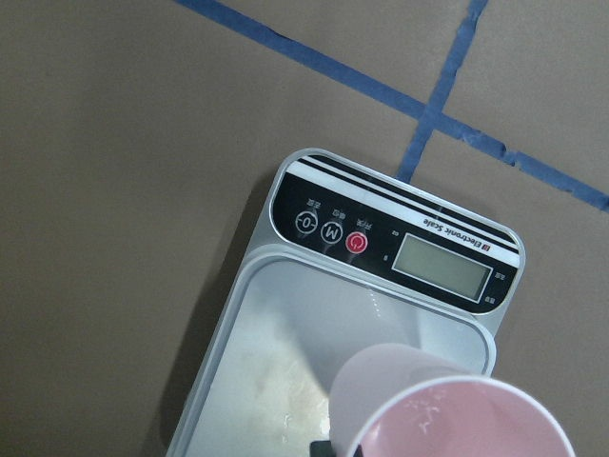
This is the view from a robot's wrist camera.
Give the depth of the surface at (x=566, y=88) relative to the camera. A rough figure will do.
256 millimeters

How far off is the surface at (x=327, y=26) from whoever took this picture? A rough figure will do.
239 millimeters

camera to the surface at (x=68, y=139) distance pls
A rough figure will do.
233 millimeters

Give the depth of the surface at (x=300, y=131) relative to the camera. A rough figure will do.
244 millimeters

From the surface at (x=68, y=139), how far is the surface at (x=103, y=212)? A rough figure will do.
42 millimeters

depth from camera for the surface at (x=62, y=213)
A rough figure will do.
236 millimeters

Estimate the camera's range to the surface at (x=103, y=212). A rough figure will do.
238 millimeters

What's the distance to the surface at (x=45, y=121) from the camera position? A rough figure will do.
230 millimeters

